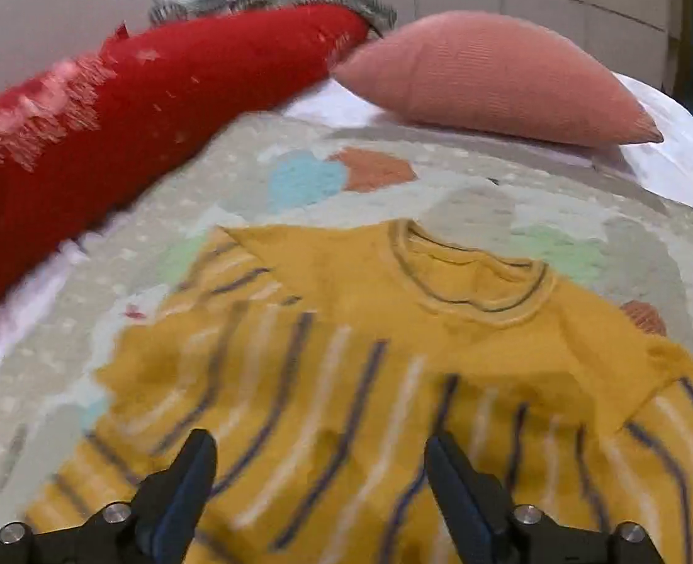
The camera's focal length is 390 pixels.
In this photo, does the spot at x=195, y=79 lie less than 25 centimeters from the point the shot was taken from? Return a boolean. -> False
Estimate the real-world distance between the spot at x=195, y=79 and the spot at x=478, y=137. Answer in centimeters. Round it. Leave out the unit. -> 38
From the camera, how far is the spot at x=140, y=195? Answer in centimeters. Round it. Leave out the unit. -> 45
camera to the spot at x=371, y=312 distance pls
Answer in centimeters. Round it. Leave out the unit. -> 26
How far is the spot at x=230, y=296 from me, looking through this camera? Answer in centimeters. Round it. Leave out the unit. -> 27
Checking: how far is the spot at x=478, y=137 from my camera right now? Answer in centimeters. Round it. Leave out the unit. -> 46
